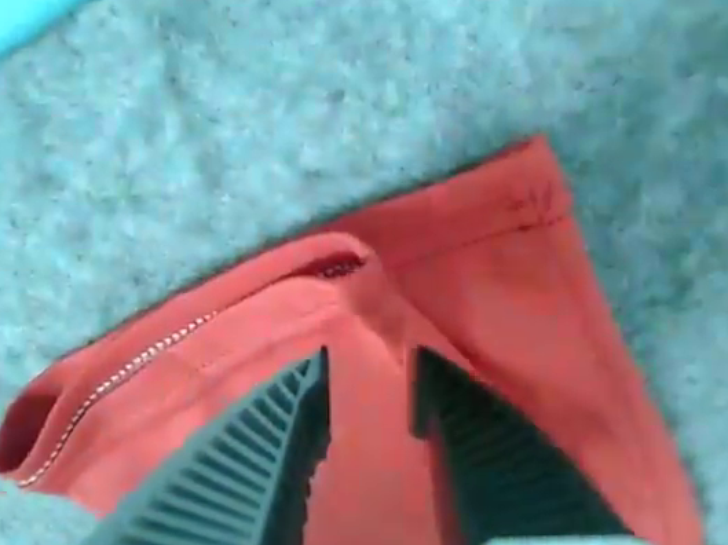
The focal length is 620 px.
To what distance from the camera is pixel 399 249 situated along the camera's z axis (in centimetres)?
15.5

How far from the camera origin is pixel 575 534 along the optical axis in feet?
0.269

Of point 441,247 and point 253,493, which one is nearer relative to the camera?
point 253,493

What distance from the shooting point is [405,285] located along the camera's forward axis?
160 mm

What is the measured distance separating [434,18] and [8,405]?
0.525 feet

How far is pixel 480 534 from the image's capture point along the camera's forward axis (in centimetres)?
8.3

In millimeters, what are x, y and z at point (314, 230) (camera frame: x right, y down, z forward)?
(-12, -10, 153)

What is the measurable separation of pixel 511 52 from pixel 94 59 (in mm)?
85

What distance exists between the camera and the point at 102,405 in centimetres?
17.7

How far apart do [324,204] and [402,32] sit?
0.141 feet

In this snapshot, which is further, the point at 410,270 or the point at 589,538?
the point at 410,270

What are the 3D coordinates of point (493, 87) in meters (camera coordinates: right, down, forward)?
(0.027, -0.039, 0.132)

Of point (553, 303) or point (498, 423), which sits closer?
point (498, 423)

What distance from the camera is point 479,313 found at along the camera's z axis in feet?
0.525

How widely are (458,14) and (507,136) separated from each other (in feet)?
0.093

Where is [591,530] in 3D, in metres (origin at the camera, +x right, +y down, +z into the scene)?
(0.030, 0.034, 0.083)

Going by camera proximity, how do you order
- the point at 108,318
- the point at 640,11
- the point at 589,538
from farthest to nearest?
the point at 108,318 > the point at 640,11 > the point at 589,538

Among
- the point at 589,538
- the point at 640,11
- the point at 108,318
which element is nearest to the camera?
the point at 589,538

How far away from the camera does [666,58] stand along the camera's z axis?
4.99 inches

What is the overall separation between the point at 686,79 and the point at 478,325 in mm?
73

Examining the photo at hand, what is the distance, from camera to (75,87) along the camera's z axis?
0.132m

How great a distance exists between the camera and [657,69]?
0.128 meters
